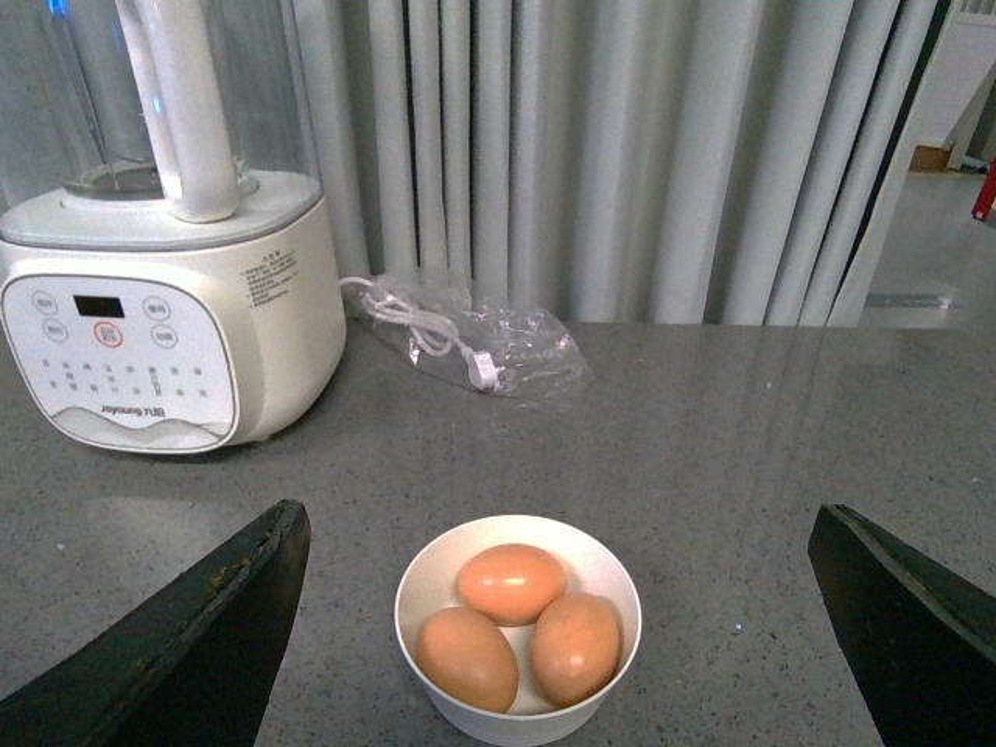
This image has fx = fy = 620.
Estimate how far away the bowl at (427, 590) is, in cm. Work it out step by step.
Physical span ≈ 11.5 cm
Opposite edges: (432, 540), (598, 706)
Apparent span = √((598 − 432)² + (706 − 540)²) = 235 px
Distance from the camera = focal length × physical span ÷ apparent span = 620 × 11.5 ÷ 235 = 30.3 cm
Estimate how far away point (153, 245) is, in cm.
36.6
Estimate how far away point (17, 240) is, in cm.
37.1
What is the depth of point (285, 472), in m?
0.453
